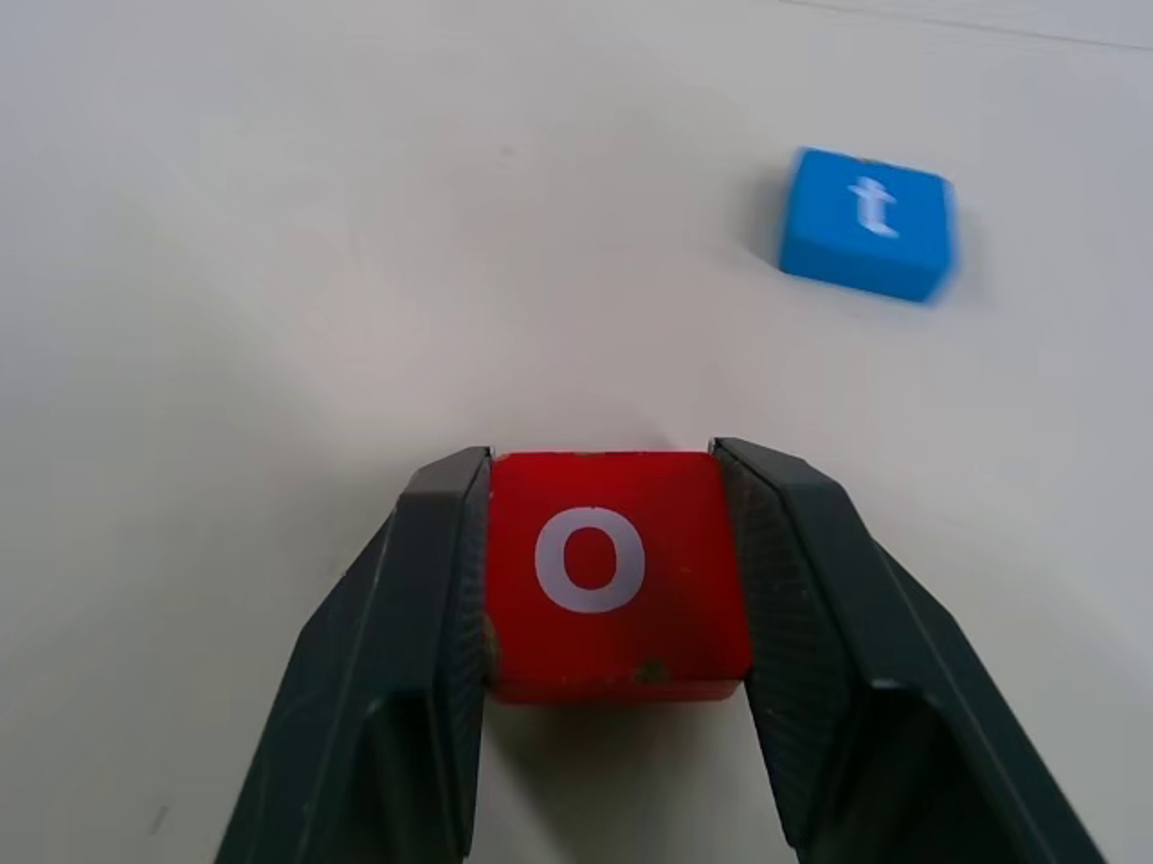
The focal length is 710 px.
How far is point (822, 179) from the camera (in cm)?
14.9
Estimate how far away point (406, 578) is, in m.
0.067
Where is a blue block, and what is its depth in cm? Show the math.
Location: (867, 224)
Endpoints: (788, 208), (952, 244)
Size in the image = √((952 - 788)² + (244 - 208)²) = 168 px
Real size ≈ 3.2 cm
Distance = focal length × real size / size in the image = 710 × 3.2 / 168 = 13.5 cm
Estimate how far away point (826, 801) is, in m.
0.065
